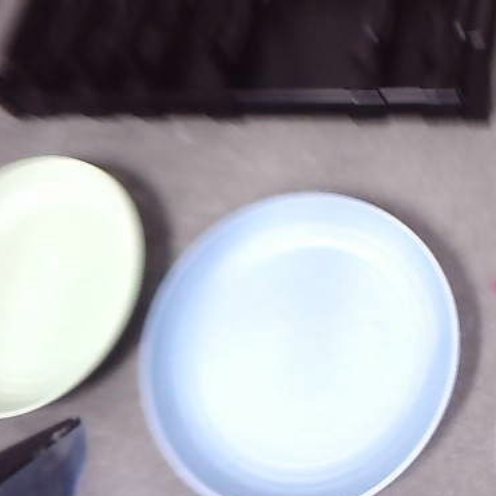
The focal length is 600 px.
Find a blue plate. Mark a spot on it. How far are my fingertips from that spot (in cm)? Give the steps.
Where the fingertips would meet: pixel (304, 435), depth ≈ 13.4 cm
Blue plate: pixel (297, 350), depth ≈ 38.4 cm
Ahead = object depth − fingertip depth = 38.4 − 13.4 = 25.0 cm
Right of the fingertips ≈ -0.5 cm
Down from the fingertips ≈ -0.6 cm
Straight-line distance = √(ahead² + right² + down²) = √(25.0² + (-0.5)² + (-0.6)²) = 25.0 cm
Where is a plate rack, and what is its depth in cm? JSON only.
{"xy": [234, 55], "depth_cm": 44.9}
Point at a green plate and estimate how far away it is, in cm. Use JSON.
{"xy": [24, 284], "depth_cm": 46.7}
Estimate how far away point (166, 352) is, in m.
0.412
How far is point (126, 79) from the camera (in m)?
0.465
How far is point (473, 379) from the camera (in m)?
0.347
